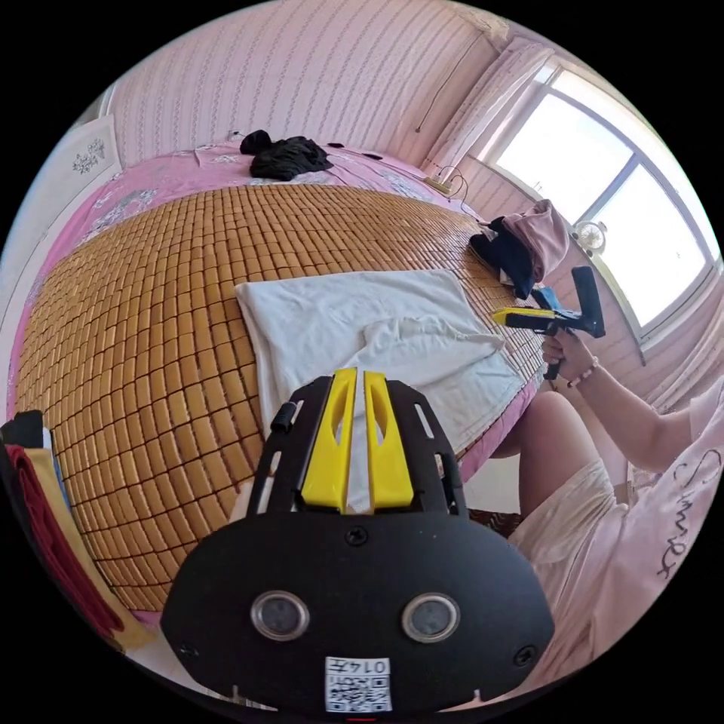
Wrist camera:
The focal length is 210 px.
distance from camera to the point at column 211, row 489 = 15.4 centimeters
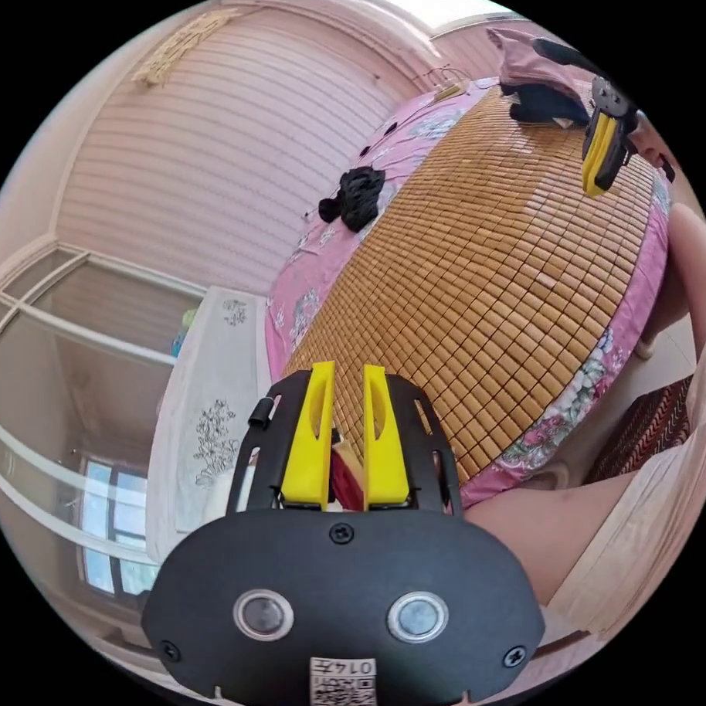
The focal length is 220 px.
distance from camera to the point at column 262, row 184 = 122.1 centimeters
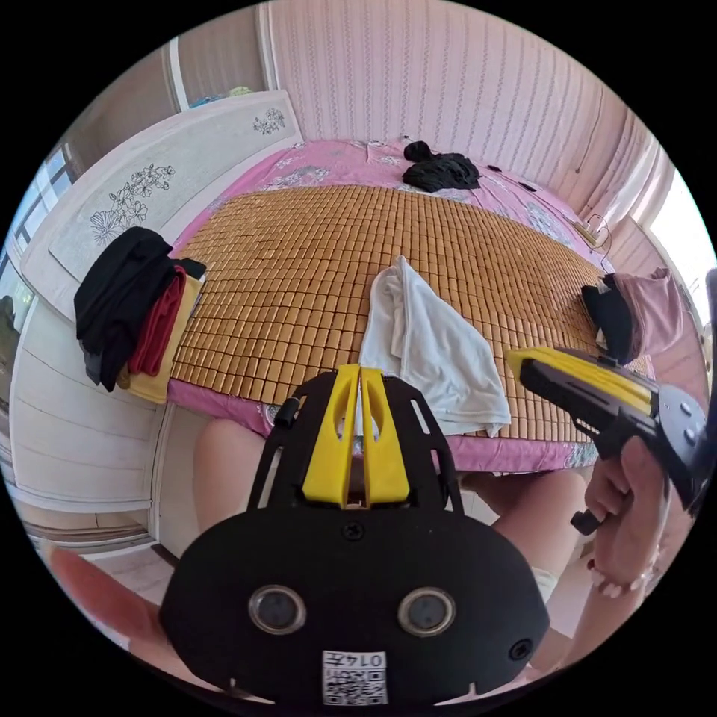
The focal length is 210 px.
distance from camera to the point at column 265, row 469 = 6.5 centimeters
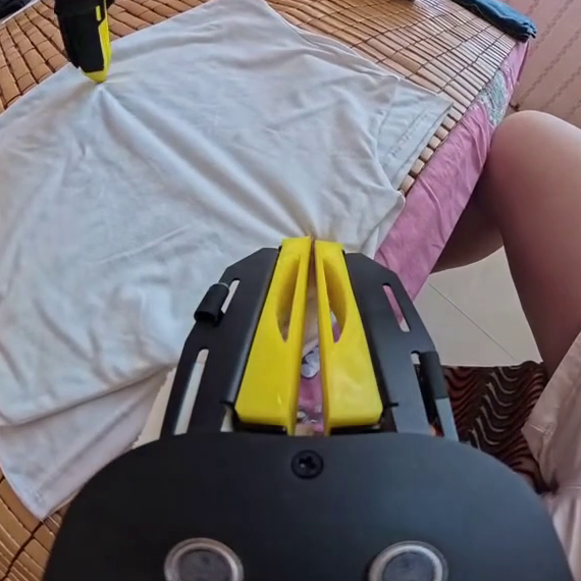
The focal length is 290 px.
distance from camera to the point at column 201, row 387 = 7.1 centimeters
